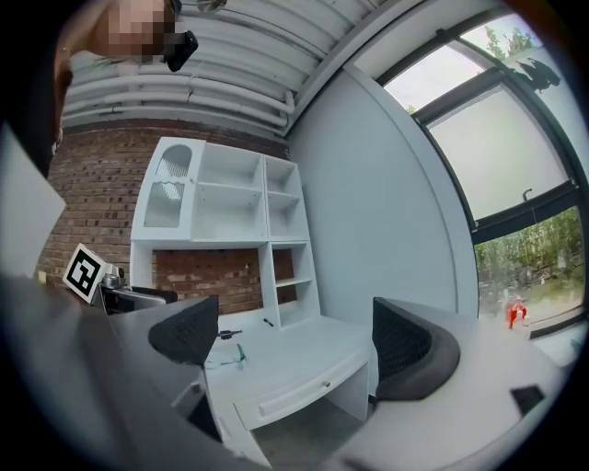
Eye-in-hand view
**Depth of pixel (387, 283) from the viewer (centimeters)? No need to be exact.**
60 cm

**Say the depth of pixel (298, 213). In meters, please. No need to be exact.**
1.03 m

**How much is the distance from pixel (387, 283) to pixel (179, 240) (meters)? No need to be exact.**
1.04 m

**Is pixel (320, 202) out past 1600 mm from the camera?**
nope

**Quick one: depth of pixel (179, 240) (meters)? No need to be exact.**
0.54 m

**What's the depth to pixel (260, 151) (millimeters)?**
1356 mm

